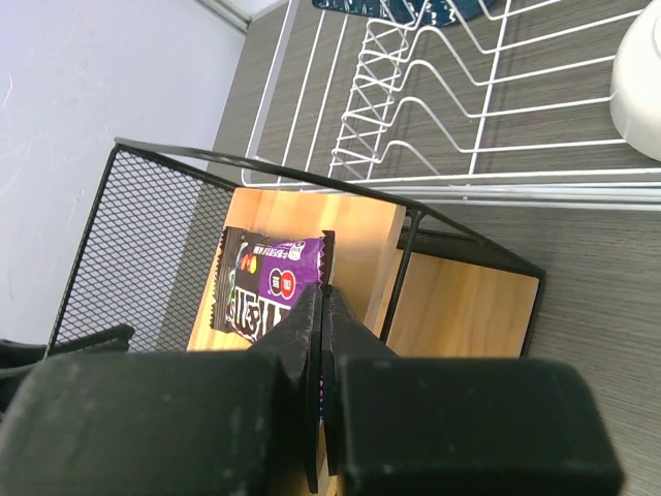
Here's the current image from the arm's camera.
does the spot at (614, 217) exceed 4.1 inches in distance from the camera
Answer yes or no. yes
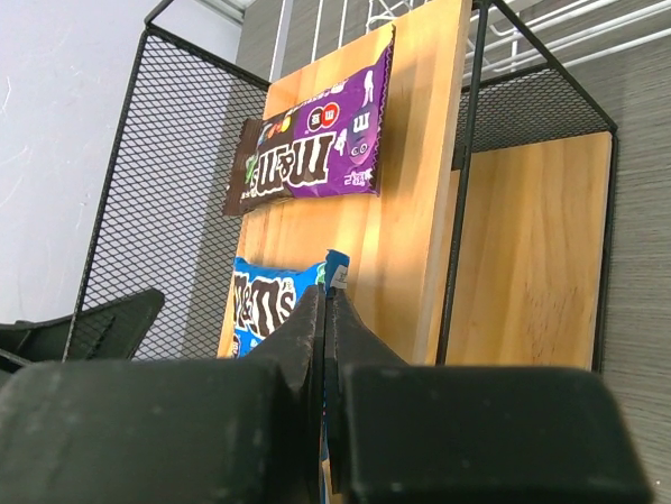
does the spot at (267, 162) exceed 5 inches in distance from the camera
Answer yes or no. yes
